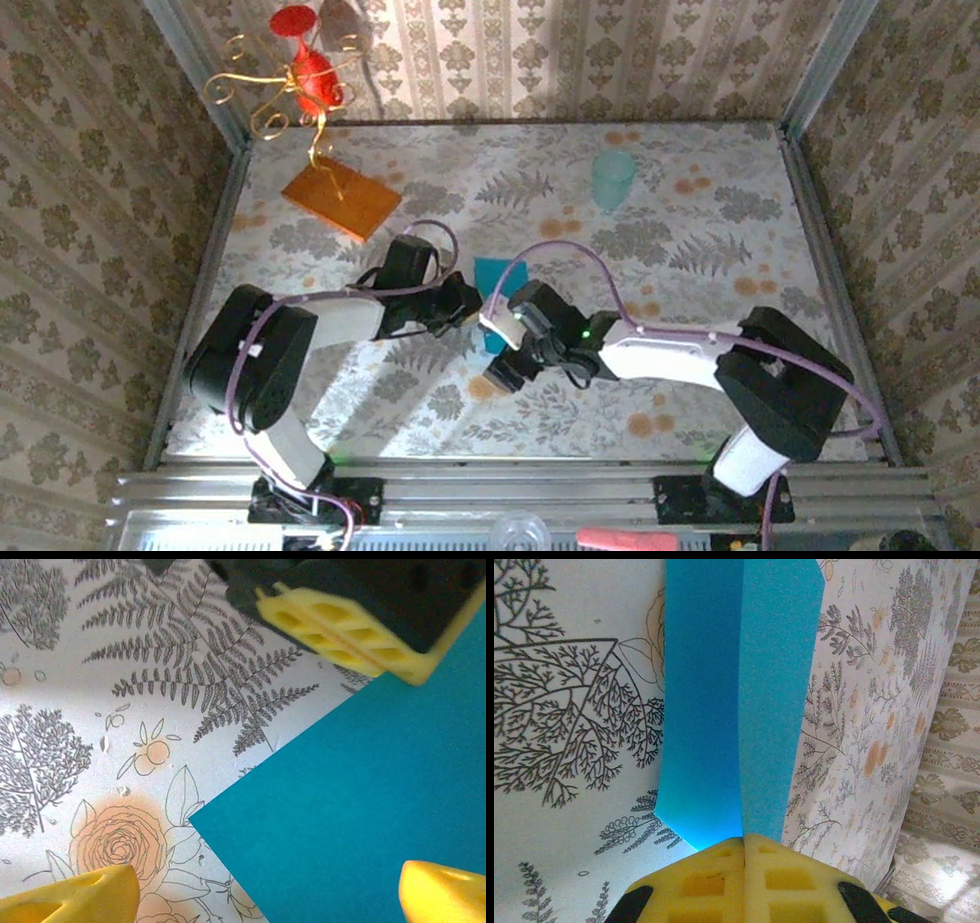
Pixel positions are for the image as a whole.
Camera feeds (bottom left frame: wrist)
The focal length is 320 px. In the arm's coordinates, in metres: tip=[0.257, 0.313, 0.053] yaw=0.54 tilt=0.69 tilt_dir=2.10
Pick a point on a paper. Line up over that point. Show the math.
Paper: pixel (395, 806)
Where the gripper would land: (270, 877)
Offset right in the image: about 0.040 m
Offset up in the image: about 0.020 m
Image right, in the arm's axes = (cos(yaw), sin(yaw)) = (cos(0.54), sin(0.54)) = (0.858, 0.514)
Image up, in the arm's axes = (-sin(yaw), cos(yaw)) = (-0.514, 0.858)
Move = offset right * image right + offset up * image up = 0.040 * (0.858, 0.514) + 0.020 * (-0.514, 0.858) = (0.024, 0.038) m
Goal = tip + move = (0.257, 0.313) + (0.024, 0.038) = (0.281, 0.351) m
Length of the move = sqrt(0.024^2 + 0.038^2) = 0.045 m
Lined up before the move (within 0.02 m)? 0.045 >= 0.02, so no
